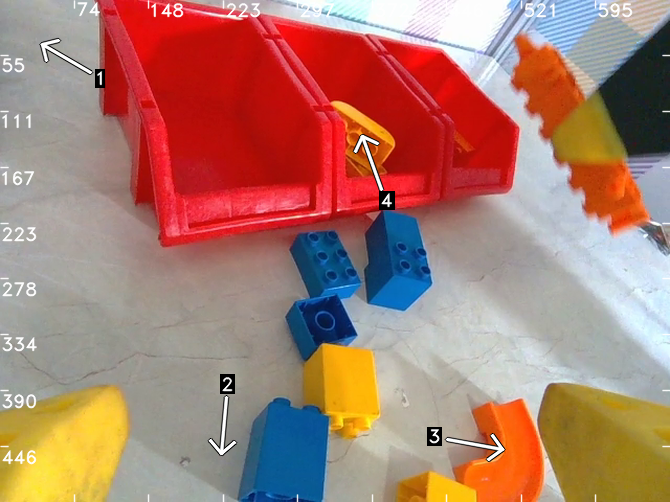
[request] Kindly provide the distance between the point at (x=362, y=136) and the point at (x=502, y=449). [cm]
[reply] About 24.9cm
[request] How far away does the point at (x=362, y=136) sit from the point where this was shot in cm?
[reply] About 34.2cm
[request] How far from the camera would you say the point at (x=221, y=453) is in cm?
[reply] About 20.3cm
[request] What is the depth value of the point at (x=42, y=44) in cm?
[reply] About 32.9cm
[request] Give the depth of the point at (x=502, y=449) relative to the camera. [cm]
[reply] About 24.9cm
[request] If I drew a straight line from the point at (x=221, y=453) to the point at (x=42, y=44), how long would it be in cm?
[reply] About 34.6cm
